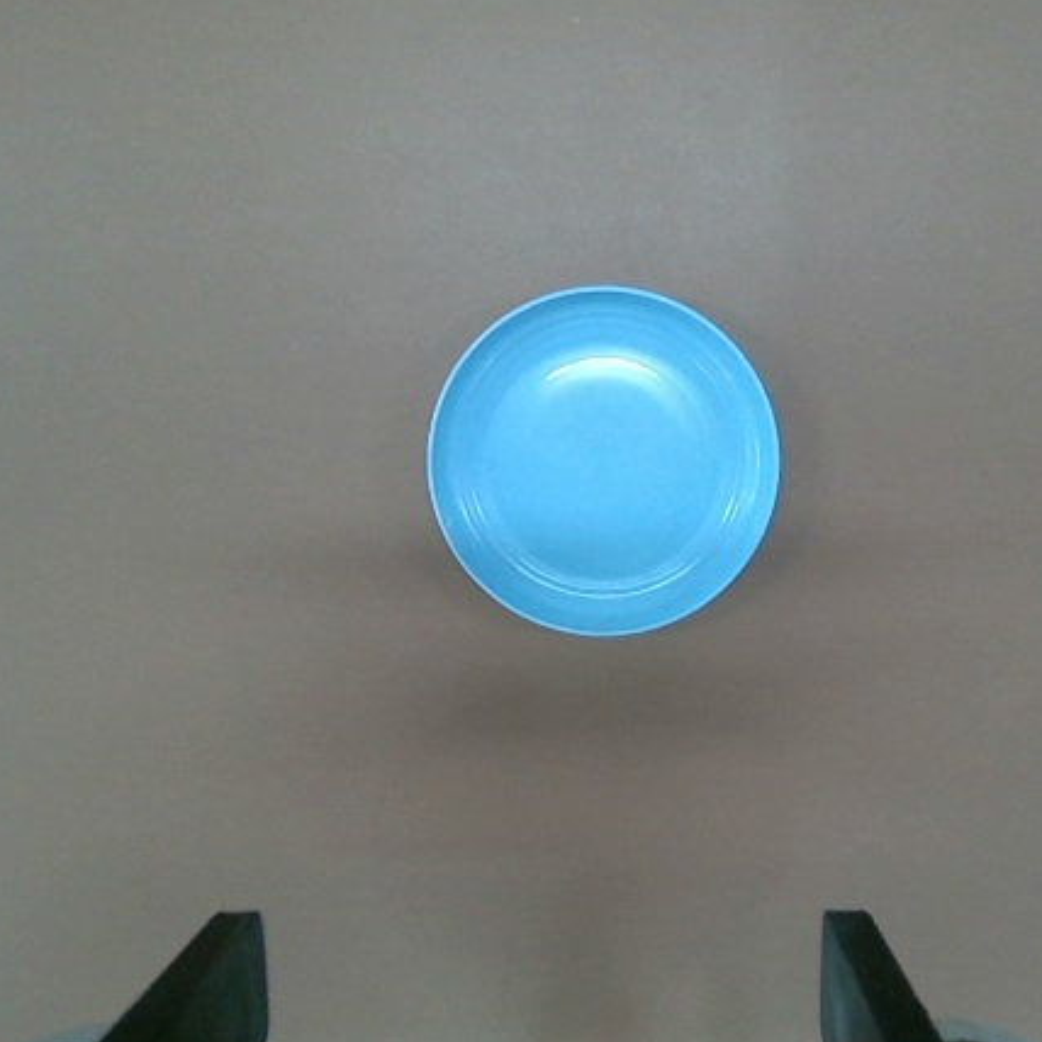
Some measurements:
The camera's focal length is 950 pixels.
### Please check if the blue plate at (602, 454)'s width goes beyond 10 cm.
Yes.

